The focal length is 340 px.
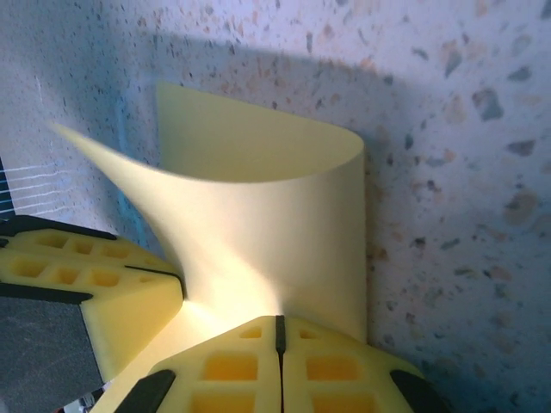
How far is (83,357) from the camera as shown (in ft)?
0.360

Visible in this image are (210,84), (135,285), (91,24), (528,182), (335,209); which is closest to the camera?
(528,182)

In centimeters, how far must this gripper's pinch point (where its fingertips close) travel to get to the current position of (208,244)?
3.4

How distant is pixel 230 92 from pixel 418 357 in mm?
76

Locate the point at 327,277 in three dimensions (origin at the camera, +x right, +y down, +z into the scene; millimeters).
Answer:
(11, 15, 74)

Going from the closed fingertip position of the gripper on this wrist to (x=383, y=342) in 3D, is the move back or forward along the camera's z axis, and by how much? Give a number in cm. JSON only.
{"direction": "back", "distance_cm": 2.0}

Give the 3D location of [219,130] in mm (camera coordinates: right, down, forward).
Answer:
(-16, -22, 94)

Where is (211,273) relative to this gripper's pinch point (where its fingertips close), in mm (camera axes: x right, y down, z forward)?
(-23, -14, 18)

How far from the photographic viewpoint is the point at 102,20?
13.4cm

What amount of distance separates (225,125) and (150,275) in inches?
2.76

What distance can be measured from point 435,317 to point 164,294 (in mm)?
98

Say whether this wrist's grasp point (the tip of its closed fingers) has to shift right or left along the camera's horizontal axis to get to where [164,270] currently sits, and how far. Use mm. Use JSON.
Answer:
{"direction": "left", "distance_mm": 47}

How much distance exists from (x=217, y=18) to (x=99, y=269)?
0.094 metres

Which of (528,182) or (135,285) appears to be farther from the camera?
(135,285)

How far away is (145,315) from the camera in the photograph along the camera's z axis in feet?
0.402

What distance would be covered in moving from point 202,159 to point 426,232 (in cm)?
6.8

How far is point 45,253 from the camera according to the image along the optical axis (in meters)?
0.121

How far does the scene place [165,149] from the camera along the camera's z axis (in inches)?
4.77

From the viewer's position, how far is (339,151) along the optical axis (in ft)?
0.217

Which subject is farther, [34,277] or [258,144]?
[34,277]

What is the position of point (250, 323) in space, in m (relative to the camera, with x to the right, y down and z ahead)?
(-0.006, 0.028, 0.083)

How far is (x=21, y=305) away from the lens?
0.097m

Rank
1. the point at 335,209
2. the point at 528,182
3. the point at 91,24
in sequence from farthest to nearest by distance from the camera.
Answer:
1. the point at 91,24
2. the point at 335,209
3. the point at 528,182

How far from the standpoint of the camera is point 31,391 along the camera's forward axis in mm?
109

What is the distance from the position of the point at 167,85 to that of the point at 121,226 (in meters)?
0.096

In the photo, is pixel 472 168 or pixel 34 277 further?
pixel 34 277

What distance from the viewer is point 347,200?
0.218 feet
